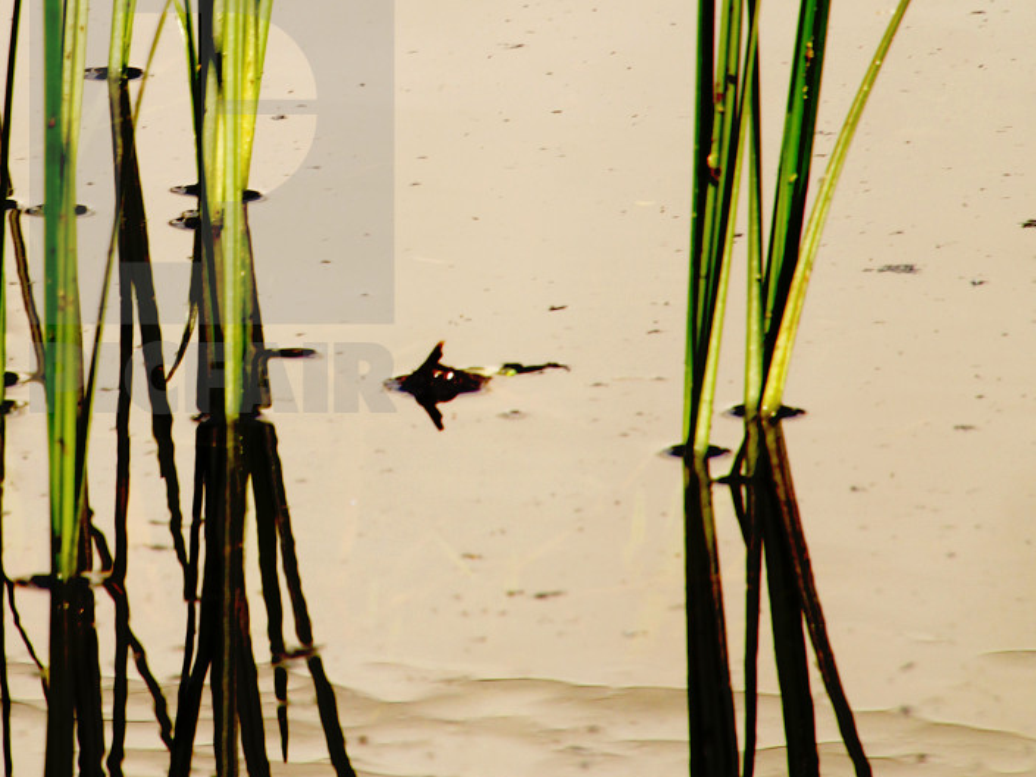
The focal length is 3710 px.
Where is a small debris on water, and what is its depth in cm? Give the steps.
Location: (457, 381)
Endpoints: (388, 389), (565, 363)
Span in the image = √((565 − 388)² + (389 − 363)²) = 179 px
Real span ≈ 7.3 cm
Distance from the camera = focal length × real span / span in the image = 3710 × 7.3 / 179 = 151.3 cm
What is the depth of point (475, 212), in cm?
167.1
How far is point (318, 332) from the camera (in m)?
1.56
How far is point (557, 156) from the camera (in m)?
1.73
